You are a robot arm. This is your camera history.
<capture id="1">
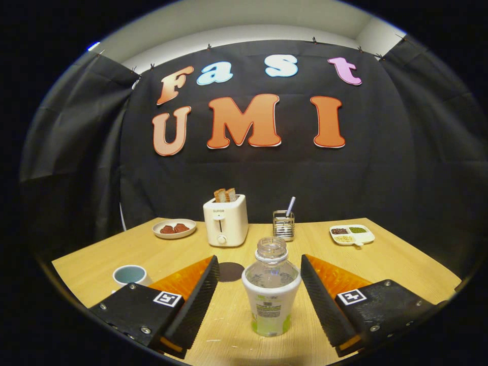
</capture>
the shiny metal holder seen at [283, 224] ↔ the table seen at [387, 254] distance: 14.3 inches
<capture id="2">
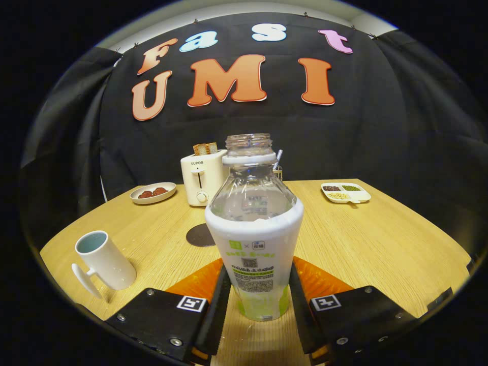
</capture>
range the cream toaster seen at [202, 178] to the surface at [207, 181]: 0.6 inches
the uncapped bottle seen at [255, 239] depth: 3.0 inches
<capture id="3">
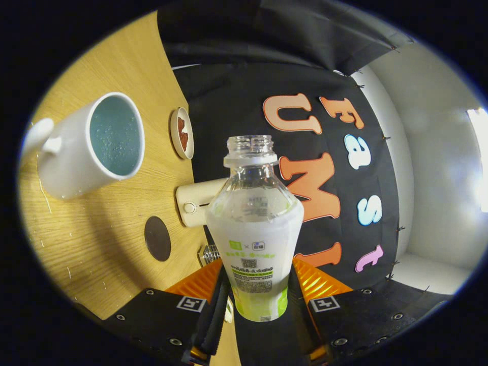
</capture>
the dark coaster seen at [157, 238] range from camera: 10.6 inches
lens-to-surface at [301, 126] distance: 30.1 inches
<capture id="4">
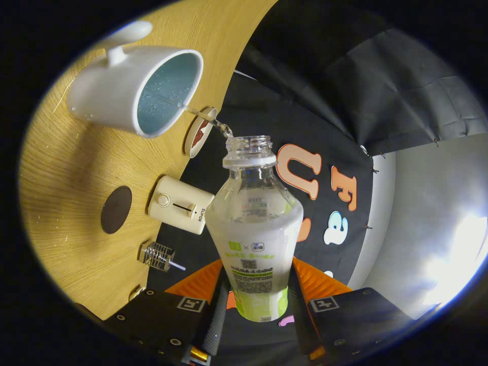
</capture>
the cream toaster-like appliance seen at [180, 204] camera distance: 14.5 inches
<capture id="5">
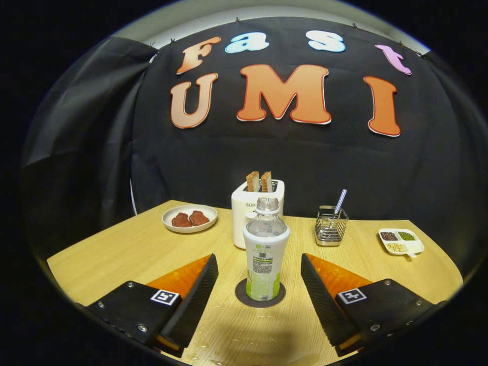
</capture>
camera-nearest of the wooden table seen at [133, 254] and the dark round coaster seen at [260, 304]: The dark round coaster
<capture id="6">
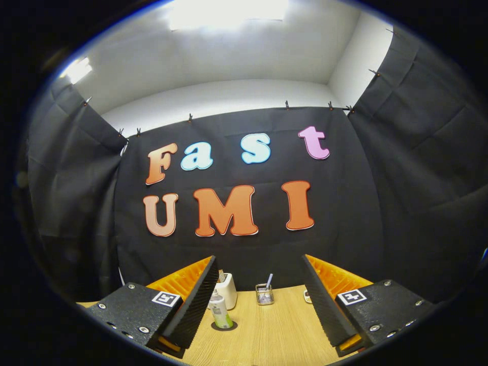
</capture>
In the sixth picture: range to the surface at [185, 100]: 82.1 inches
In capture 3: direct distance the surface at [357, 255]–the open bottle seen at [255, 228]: 40.8 inches
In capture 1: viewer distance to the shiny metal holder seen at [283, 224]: 20.8 inches
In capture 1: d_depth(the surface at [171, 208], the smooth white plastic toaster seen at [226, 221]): 15.1 inches
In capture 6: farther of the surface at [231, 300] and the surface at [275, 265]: The surface at [275, 265]
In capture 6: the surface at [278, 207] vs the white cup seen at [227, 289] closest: The white cup seen at [227, 289]
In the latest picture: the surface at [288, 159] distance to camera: 37.9 inches
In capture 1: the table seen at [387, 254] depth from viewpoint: 11.3 inches
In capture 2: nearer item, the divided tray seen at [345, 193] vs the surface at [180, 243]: The surface at [180, 243]
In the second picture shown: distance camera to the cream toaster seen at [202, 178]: 17.1 inches
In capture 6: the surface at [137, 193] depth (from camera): 41.7 inches
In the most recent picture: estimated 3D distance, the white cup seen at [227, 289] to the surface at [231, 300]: 2.5 inches
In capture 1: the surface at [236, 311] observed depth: 8.3 inches
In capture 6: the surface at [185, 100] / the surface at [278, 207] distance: 89.1 inches
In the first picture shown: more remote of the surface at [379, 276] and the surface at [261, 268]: The surface at [379, 276]
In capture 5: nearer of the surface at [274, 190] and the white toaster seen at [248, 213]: The white toaster seen at [248, 213]
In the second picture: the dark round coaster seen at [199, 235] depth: 12.5 inches
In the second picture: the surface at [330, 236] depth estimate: 10.9 inches
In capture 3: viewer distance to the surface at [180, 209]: 15.7 inches
